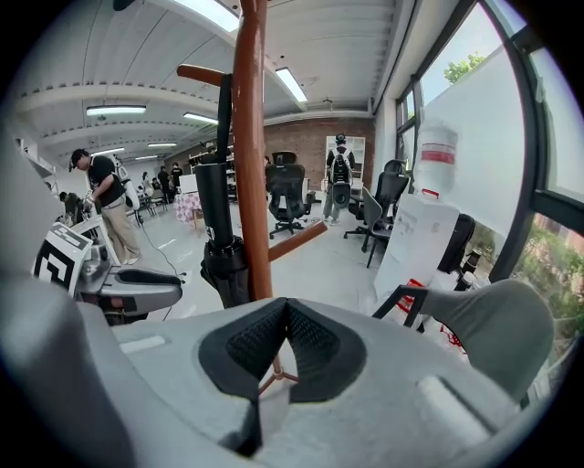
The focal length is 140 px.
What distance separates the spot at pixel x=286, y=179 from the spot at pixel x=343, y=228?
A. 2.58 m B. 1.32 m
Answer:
B
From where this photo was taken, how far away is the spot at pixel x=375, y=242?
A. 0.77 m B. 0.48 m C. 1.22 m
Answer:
C
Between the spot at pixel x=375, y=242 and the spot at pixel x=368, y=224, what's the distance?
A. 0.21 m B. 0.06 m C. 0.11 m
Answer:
A
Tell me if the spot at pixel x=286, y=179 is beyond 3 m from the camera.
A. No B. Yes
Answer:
A
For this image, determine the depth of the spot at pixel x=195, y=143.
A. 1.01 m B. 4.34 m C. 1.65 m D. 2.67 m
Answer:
B
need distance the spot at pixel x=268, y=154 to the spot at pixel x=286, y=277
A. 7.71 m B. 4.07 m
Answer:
B
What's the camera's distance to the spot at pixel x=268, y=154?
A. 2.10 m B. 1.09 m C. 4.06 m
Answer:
C
